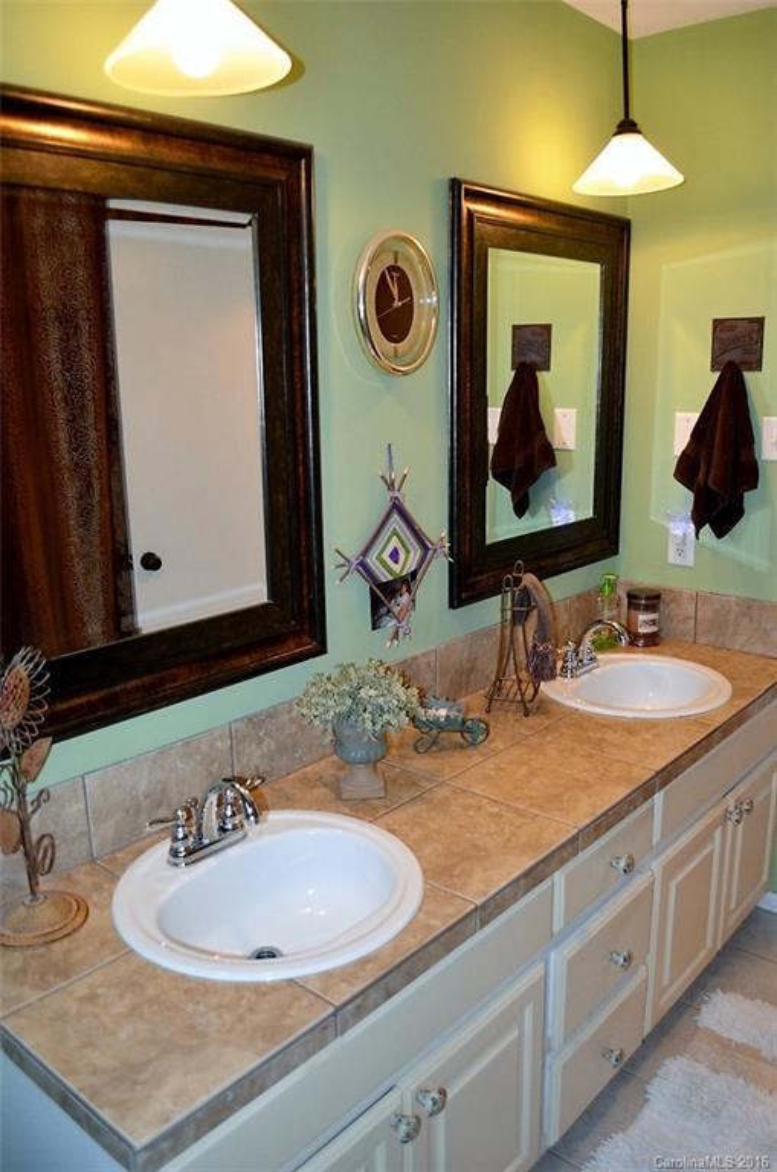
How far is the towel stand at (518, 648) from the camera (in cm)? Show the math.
Edge pixels: (520, 561), (501, 703)
True size ≈ 33.5 cm
Apparent size = √((520 - 501)² + (703 - 561)²) = 143 px
Focal length ≈ 880 px
Distance from the camera = focal length × true size / apparent size = 880 × 33.5 / 143 = 206.2 cm
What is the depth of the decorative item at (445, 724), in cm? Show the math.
Edge pixels: (413, 725), (489, 725)
True size ≈ 16.0 cm
Apparent size = 489 - 413 = 76 px
Distance from the camera = focal length × true size / apparent size = 880 × 16.0 / 76 = 185.3 cm
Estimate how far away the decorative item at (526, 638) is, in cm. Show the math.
Edge pixels: (520, 561), (501, 703)
True size ≈ 33.5 cm
Apparent size = √((520 - 501)² + (703 - 561)²) = 143 px
Distance from the camera = focal length × true size / apparent size = 880 × 33.5 / 143 = 206.2 cm
